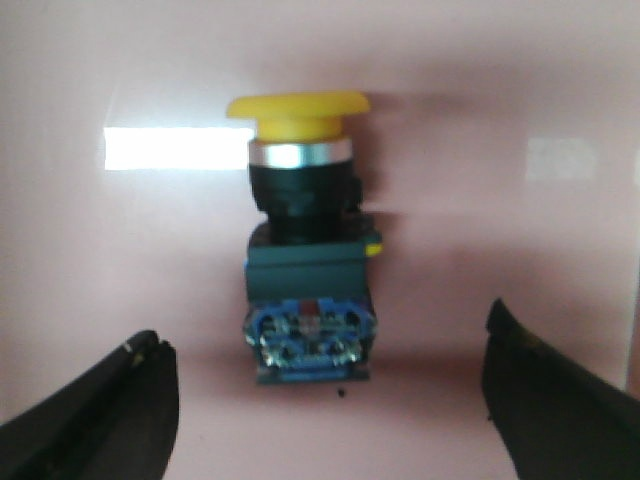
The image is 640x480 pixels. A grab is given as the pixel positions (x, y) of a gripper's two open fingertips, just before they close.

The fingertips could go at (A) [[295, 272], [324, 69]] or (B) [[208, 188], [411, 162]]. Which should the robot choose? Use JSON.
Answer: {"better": "B", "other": "finger_hits_object"}

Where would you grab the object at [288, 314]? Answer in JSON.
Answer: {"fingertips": [[215, 234], [409, 224]]}

